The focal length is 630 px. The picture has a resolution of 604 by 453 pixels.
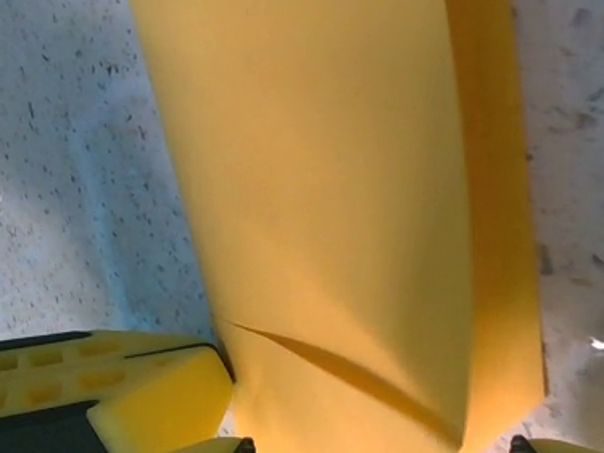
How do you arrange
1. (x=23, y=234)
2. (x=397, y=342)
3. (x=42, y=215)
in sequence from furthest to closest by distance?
(x=23, y=234)
(x=42, y=215)
(x=397, y=342)

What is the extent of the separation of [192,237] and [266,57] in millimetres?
62

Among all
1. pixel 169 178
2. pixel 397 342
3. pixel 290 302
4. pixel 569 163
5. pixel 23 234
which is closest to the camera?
pixel 569 163

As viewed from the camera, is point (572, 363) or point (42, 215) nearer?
point (572, 363)

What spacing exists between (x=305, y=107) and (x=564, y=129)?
0.042 meters

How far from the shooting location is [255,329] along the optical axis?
139 millimetres

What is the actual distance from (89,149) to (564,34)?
0.151 metres

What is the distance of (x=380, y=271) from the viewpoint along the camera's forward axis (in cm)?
10.0

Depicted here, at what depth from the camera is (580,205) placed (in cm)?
8.2

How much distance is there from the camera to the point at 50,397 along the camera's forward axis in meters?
0.142

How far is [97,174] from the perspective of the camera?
7.67 inches

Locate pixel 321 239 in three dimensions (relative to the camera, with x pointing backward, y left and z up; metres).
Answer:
(-0.110, -0.004, -0.002)

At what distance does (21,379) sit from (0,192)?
0.143 meters

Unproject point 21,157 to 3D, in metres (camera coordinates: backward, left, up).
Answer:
(-0.240, 0.100, 0.025)

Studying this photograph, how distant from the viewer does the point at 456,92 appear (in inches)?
3.19

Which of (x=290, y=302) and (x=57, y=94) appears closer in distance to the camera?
(x=290, y=302)

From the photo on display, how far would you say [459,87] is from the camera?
81 millimetres

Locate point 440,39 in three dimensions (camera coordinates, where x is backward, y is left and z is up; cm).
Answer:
(-8.0, -1.8, 2.4)

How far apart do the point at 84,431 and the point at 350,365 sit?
57 millimetres

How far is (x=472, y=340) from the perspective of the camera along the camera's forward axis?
0.292 feet

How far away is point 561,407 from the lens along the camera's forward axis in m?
0.093

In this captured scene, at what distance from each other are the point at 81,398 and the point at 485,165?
0.101 meters

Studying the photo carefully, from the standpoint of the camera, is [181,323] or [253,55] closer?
[253,55]
